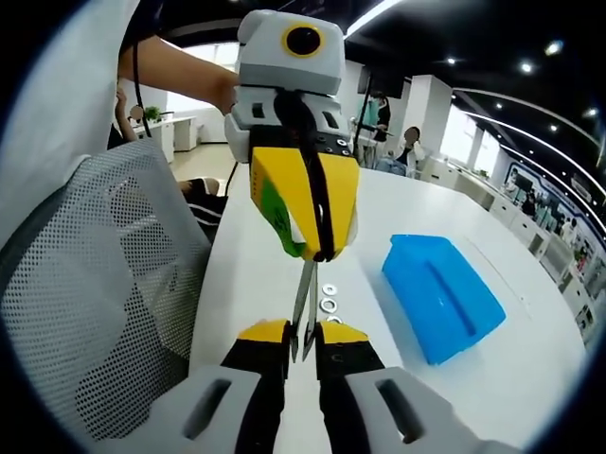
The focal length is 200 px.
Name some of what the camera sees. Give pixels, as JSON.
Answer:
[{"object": "grey mesh chair", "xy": [104, 285]}, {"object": "tweezers", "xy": [302, 295]}]

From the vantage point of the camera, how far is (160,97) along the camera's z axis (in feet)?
9.243

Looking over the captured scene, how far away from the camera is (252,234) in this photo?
280mm

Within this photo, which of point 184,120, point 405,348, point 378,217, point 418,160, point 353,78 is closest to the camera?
point 405,348

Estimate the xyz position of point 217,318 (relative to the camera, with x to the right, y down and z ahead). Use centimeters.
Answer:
(-8.2, 8.2, 16.2)

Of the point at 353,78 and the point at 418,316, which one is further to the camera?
the point at 353,78

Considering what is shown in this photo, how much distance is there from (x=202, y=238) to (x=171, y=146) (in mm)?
3459

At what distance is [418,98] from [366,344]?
4.631 meters

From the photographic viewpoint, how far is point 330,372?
62mm

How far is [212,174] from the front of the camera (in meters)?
2.328

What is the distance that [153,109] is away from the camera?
213.5cm

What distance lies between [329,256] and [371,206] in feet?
1.253

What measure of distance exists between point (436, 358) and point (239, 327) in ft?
0.641

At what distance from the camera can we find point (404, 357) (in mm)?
151

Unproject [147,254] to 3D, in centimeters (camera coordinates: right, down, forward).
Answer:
(-15.4, 2.3, 15.0)

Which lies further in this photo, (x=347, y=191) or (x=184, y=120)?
(x=184, y=120)

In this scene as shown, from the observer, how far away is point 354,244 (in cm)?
29.8

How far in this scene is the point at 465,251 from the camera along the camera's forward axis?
34.1 centimetres
